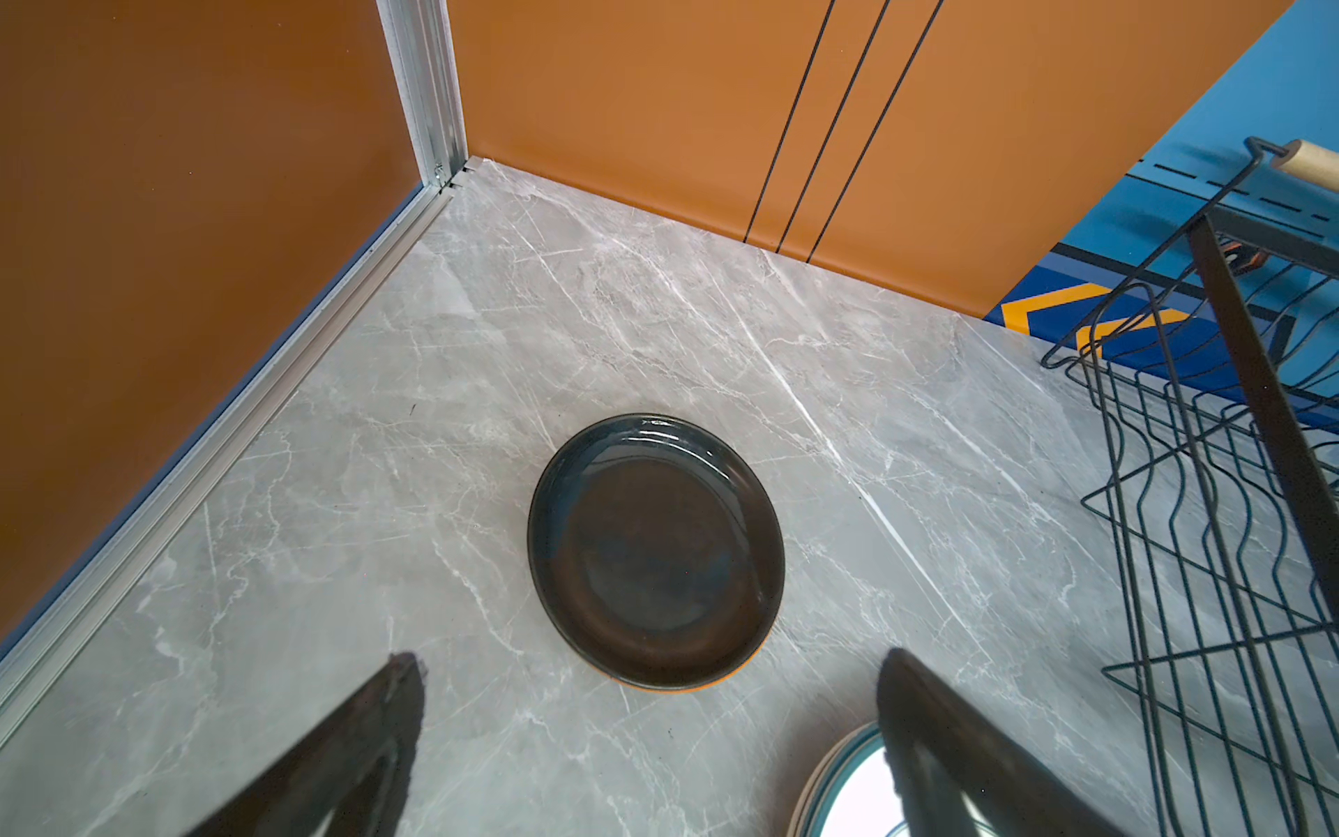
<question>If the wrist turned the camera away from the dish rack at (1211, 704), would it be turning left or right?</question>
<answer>left</answer>
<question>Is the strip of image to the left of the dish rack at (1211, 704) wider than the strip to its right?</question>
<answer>yes</answer>
